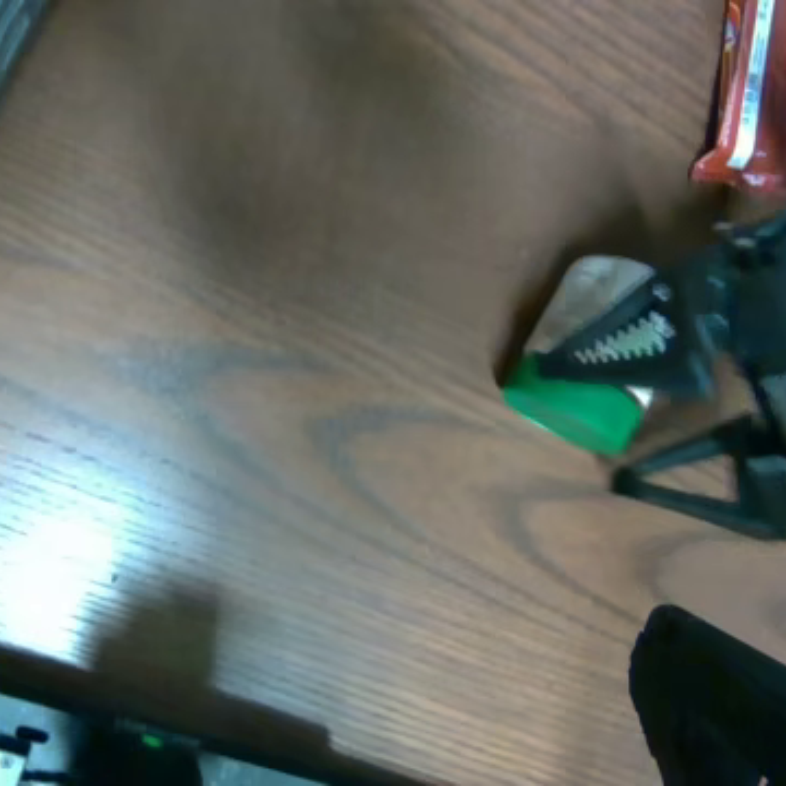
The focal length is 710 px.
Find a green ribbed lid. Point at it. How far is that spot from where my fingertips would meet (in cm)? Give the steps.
Where the fingertips would meet: at (283, 644), depth ≈ 9.5 cm
Green ribbed lid: at (588, 413), depth ≈ 33.7 cm
Ahead = object depth - fingertip depth = 33.7 - 9.5 = 24.2 cm
Right of the fingertips ≈ 14.3 cm
Down from the fingertips ≈ -2.4 cm
Total distance = √(ahead² + right² + down²) = √(24.2² + 14.3² + (-2.4)²) = 28.2 cm
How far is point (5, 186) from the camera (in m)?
0.352
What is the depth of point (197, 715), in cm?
37.7
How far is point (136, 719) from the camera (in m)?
0.359
